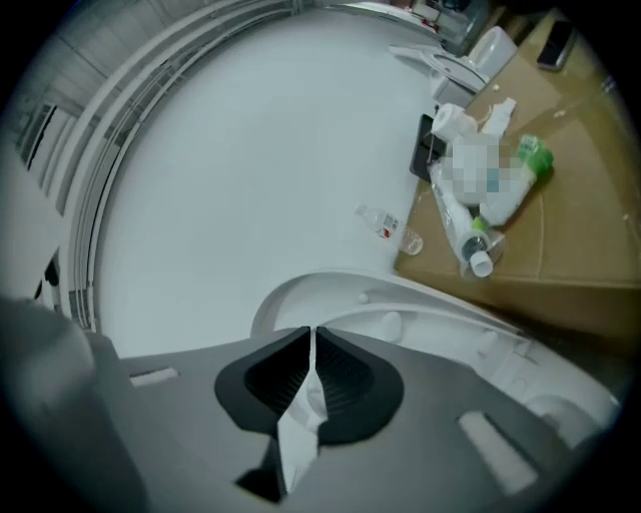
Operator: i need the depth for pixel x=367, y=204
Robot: 502 millimetres
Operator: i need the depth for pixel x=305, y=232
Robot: 509 millimetres
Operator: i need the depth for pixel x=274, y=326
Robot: 282 millimetres
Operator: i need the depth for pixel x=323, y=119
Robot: 512 millimetres
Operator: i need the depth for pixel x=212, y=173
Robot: 518 millimetres
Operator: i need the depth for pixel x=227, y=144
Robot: 519 millimetres
